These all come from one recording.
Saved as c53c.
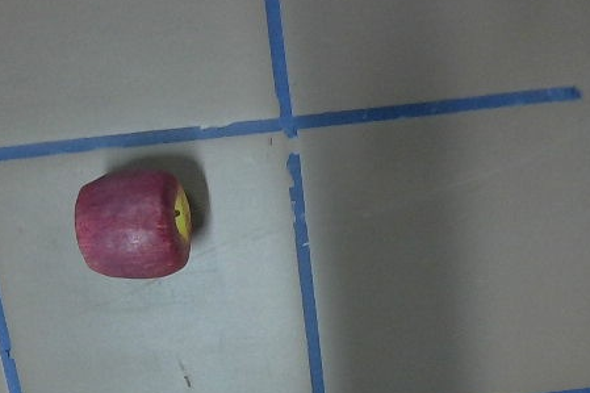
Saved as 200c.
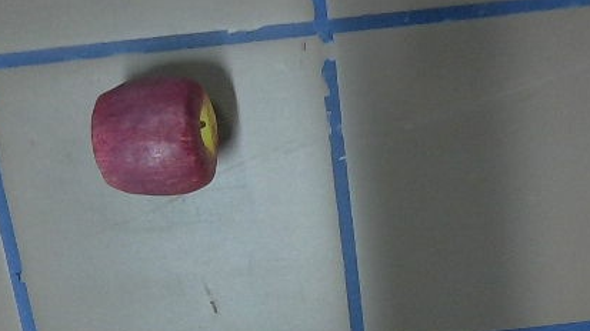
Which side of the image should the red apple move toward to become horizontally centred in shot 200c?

Right.

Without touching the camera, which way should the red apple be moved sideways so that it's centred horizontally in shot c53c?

Right.

